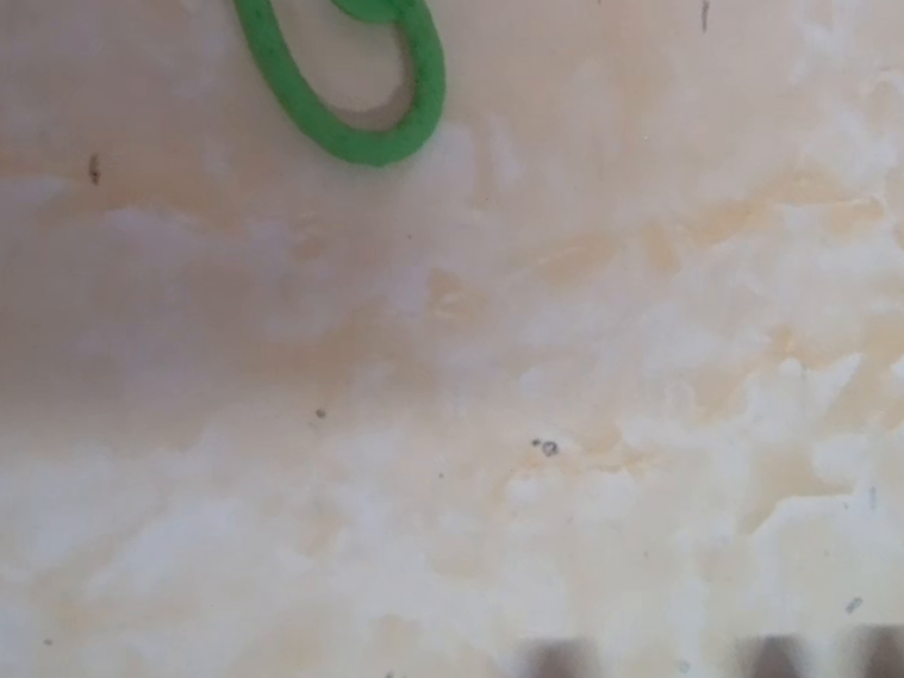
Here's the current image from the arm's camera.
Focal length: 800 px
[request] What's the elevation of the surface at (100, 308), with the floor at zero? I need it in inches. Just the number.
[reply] 0.0
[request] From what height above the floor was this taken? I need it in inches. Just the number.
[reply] 6.4
